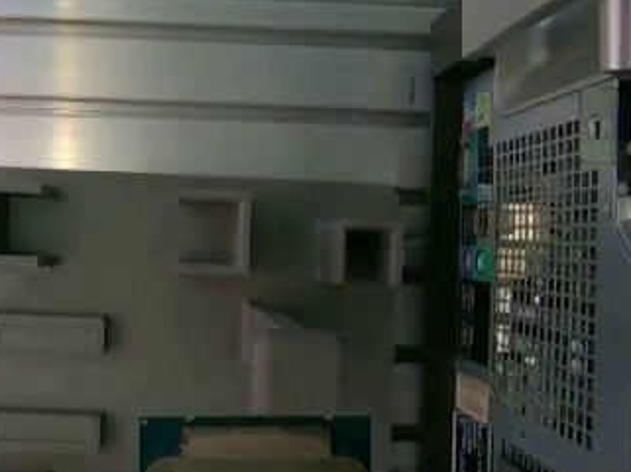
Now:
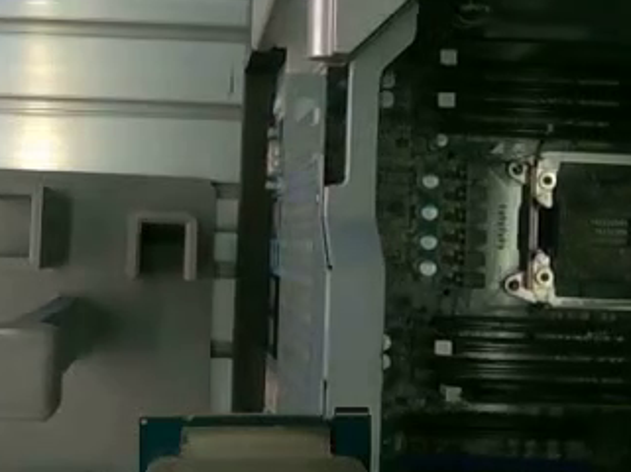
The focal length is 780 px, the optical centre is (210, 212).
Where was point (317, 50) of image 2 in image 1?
[613, 63]
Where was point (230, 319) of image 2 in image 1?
[418, 324]
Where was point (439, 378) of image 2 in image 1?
hidden
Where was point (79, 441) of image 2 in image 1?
hidden
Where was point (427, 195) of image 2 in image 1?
hidden
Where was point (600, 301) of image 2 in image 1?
out of view
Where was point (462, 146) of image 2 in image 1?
out of view
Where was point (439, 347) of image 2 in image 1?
out of view
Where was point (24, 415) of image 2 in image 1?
hidden
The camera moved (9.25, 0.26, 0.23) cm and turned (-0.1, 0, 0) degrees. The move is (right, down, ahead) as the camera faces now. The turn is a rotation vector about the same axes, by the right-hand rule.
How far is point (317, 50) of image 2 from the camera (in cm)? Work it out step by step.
In image 1: (613, 63)
Lens distortion: small
With the camera's turn undone = (613, 63) rotated by (0.1, 0, 0) degrees = (613, 62)
Disparity in x = 613 − 317 = 296 px
Pixels from centre = 613 − 210 = 403 px
Depth = (focal length × move right − pixels from centre × move ahead) / disparity = (780 × 9.25 − 403 × 0.23) / 296 = (7215 − 92.69) / 296 = 7122.31 / 296 = 24.1 cm
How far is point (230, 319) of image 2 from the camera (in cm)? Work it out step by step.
In image 1: (418, 324)
Lens distortion: small
With the camera's turn undone = (418, 324) rotated by (0.1, 0, 0) degrees = (418, 323)
Disparity in x = 418 − 230 = 188 px
Pixels from centre = 418 − 210 = 208 px
Depth = (focal length × move right − pixels from centre × move ahead) / disparity = (780 × 9.25 − 208 × 0.23) / 188 = (7215 − 47.84) / 188 = 7167.16 / 188 = 38.1 cm
